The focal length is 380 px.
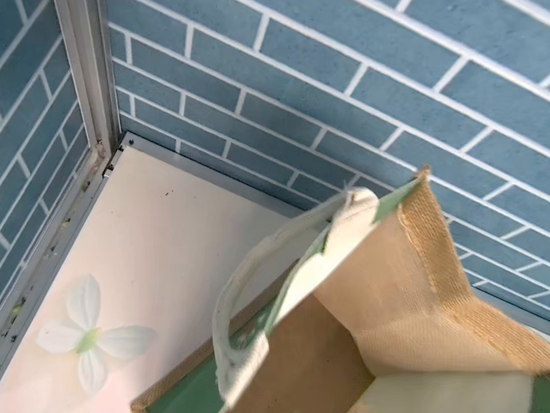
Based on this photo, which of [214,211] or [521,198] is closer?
[521,198]

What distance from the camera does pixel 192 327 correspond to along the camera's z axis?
1.312ft

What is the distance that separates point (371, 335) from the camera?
395 millimetres

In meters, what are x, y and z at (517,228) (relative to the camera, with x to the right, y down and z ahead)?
(0.249, 0.023, 0.406)

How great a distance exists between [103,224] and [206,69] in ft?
0.653

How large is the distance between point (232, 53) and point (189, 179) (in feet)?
0.564

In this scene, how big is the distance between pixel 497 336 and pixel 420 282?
0.061 meters

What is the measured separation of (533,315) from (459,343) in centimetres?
33.8

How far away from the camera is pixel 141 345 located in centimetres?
37.8

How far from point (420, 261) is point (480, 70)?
13.5 cm

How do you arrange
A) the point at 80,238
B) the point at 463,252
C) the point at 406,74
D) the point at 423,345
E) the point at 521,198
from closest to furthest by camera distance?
the point at 406,74, the point at 423,345, the point at 521,198, the point at 80,238, the point at 463,252

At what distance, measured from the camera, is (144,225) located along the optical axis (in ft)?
1.416

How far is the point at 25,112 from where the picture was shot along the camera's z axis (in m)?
0.342

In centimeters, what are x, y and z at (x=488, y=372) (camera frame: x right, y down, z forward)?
(17.5, 13.0, 31.5)

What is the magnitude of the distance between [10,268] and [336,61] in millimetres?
374

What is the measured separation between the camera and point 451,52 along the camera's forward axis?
0.285m

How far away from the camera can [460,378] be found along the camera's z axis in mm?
338

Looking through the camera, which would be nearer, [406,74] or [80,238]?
[406,74]

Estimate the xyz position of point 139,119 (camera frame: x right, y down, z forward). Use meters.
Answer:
(-0.156, -0.092, 0.431)

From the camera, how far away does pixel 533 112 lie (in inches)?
11.85

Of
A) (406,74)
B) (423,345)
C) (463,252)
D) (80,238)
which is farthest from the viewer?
(463,252)

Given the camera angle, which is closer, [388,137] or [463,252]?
[388,137]

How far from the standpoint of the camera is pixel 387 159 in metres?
0.385
